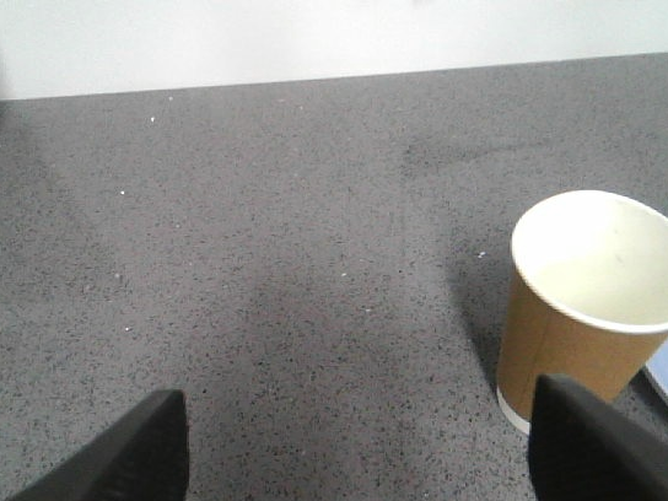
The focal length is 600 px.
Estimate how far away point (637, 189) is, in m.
0.516
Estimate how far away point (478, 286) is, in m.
0.440
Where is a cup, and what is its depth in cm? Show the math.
Location: (608, 276)
Edges: (497, 378), (659, 214)
Apparent span = √((659 − 497)² + (378 − 214)²) = 231 px
Real span ≈ 12.4 cm
Distance = focal length × real span / apparent span = 600 × 12.4 / 231 = 32.2 cm
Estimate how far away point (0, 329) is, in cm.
41.5
